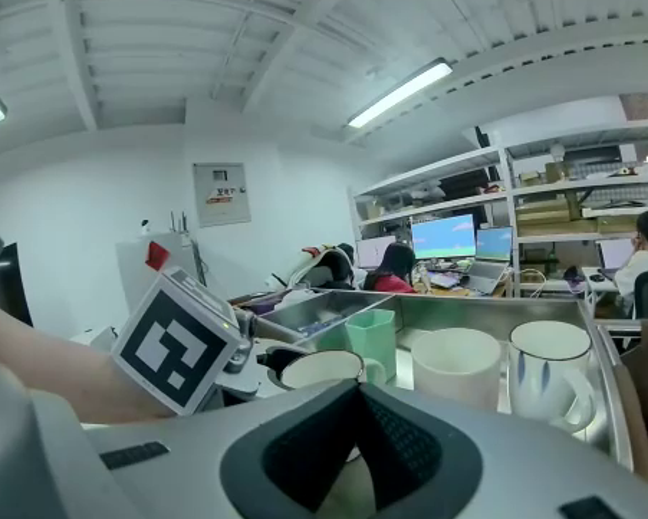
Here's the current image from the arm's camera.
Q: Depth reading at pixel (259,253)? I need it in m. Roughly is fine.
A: approximately 2.1 m
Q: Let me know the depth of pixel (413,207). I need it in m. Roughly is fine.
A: approximately 2.4 m
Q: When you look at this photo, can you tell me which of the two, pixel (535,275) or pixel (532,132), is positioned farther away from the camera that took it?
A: pixel (532,132)
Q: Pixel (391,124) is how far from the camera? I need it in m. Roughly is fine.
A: approximately 2.8 m
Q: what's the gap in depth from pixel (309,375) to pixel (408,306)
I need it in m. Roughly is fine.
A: approximately 0.2 m
